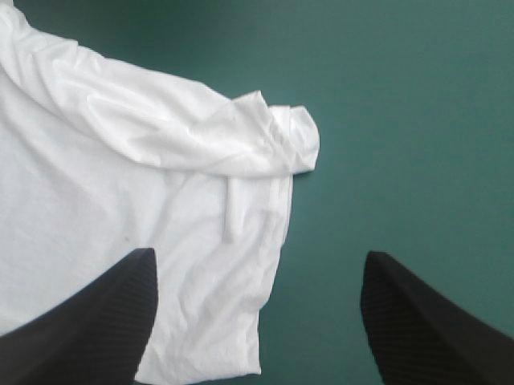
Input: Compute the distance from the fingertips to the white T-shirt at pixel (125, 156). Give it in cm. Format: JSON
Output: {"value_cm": 30.3}
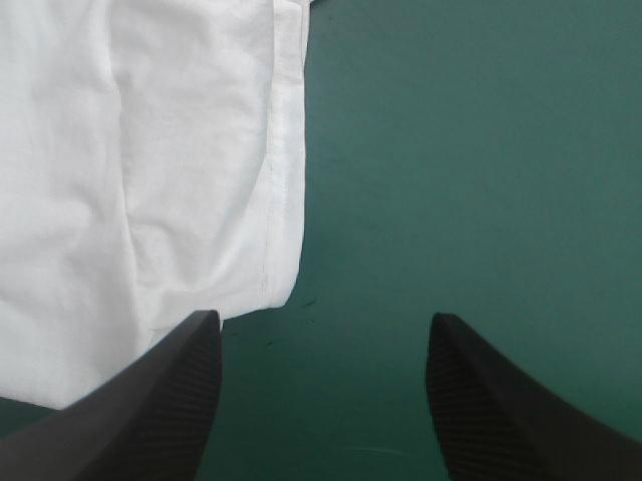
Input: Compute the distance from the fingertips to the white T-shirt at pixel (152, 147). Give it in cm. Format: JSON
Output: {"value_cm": 17.0}
